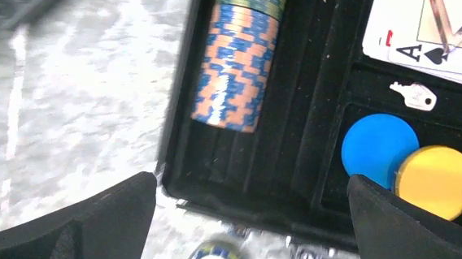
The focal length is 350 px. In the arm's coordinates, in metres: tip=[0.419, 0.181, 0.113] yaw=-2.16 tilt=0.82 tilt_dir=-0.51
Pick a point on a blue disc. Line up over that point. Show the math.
Blue disc: pixel (380, 141)
Where the gripper would land: (266, 158)
Offset right in the picture ≈ 0.073 m
Offset up in the picture ≈ 0.011 m
Picture right, in the arm's axes = (cos(yaw), sin(yaw)) = (cos(-2.16), sin(-2.16)) = (-0.556, -0.831)
Picture up, in the arm's axes = (-sin(yaw), cos(yaw)) = (0.831, -0.556)
Move = offset right * picture right + offset up * picture up = 0.073 * (-0.556, -0.831) + 0.011 * (0.831, -0.556) = (-0.031, -0.067) m
Target = tip + move = (0.419, 0.181) + (-0.031, -0.067) = (0.388, 0.114) m
Distance to move = sqrt((-0.031)^2 + (-0.067)^2) = 0.074 m
Lined up to begin with (within 0.02 m)? 0.074 >= 0.02, so no
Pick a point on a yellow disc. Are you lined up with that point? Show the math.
Yellow disc: pixel (435, 178)
Where the gripper would land: (266, 158)
Offset right in the picture ≈ 0.106 m
Offset up in the picture ≈ -0.011 m
Picture right, in the arm's axes = (cos(yaw), sin(yaw)) = (cos(-2.16), sin(-2.16)) = (-0.556, -0.831)
Picture up, in the arm's axes = (-sin(yaw), cos(yaw)) = (0.831, -0.556)
Move = offset right * picture right + offset up * picture up = 0.106 * (-0.556, -0.831) + (-0.011) * (0.831, -0.556) = (-0.068, -0.082) m
Target = tip + move = (0.419, 0.181) + (-0.068, -0.082) = (0.351, 0.099) m
Distance to move = sqrt((-0.068)^2 + (-0.082)^2) = 0.107 m
Lined up (within 0.02 m)? 0.107 >= 0.02, so no
